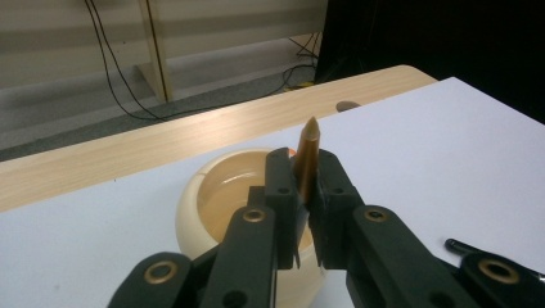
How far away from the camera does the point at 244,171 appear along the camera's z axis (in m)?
0.200

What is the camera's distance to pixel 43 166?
0.312m

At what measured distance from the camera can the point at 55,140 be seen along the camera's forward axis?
48.67 inches

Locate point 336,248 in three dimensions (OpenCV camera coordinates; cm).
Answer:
(1.8, 2.7, 8.1)

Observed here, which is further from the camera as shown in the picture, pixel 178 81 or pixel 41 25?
pixel 178 81

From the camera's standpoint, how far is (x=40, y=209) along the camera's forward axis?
0.249 metres

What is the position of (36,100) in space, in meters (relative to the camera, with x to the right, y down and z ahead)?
(-1.071, -0.242, 1.253)

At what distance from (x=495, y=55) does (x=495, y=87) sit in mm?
105

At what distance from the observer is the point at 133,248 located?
0.234 meters

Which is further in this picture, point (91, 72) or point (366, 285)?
point (91, 72)

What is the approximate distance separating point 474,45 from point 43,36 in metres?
1.531

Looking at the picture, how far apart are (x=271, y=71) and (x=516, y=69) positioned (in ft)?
4.233

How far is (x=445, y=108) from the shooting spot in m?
0.453

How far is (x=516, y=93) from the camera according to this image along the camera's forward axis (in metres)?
0.890

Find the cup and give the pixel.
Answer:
[220,193]

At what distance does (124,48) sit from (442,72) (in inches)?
51.96

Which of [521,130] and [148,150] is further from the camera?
[521,130]

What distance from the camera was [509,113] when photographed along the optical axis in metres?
0.460
